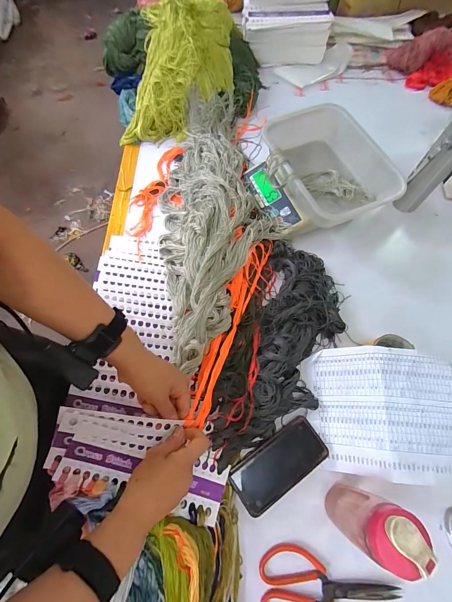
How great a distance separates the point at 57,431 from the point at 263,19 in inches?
44.47

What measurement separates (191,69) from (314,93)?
1.327 ft

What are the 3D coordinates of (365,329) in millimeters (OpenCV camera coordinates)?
(292, 59, 618)

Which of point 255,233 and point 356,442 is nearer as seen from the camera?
point 356,442

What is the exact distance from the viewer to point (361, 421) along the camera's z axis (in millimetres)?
500

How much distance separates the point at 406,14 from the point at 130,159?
103.7 centimetres

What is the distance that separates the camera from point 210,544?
0.429m

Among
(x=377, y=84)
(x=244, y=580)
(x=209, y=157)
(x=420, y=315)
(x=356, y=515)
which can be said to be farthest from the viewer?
(x=377, y=84)

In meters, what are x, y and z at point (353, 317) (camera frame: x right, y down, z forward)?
(0.269, 0.036, 0.624)

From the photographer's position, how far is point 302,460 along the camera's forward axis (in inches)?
19.58

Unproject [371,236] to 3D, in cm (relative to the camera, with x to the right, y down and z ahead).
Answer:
(34.8, -15.4, 70.7)

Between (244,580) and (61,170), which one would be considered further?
(61,170)

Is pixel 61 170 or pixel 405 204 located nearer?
pixel 405 204

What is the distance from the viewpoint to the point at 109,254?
610mm

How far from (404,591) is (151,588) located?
0.383 metres

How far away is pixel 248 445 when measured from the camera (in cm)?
51.7

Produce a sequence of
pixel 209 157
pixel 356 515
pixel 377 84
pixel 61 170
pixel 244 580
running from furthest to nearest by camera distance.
pixel 61 170
pixel 377 84
pixel 209 157
pixel 244 580
pixel 356 515

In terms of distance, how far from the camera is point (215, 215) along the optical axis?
620mm

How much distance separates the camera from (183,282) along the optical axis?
583 millimetres

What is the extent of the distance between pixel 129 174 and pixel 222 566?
792 mm

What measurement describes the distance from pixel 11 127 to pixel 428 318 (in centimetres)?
217.4

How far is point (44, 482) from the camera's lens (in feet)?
1.421

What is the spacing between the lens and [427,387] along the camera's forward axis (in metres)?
0.499
